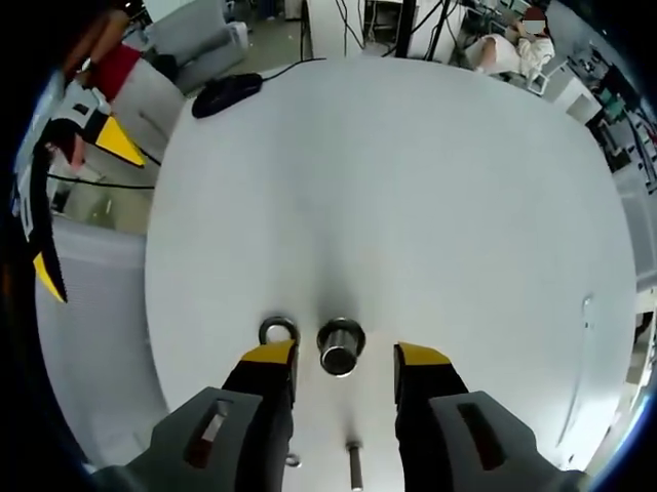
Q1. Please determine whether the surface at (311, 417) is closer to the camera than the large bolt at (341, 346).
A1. No

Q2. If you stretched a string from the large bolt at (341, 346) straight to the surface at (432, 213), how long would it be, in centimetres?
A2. 14.4 centimetres

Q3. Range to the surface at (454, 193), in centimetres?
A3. 18.8 centimetres

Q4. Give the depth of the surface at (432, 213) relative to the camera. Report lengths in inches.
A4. 7.2 inches

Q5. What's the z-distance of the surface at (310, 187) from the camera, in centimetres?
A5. 19.3 centimetres

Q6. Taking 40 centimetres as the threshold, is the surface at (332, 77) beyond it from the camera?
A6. No

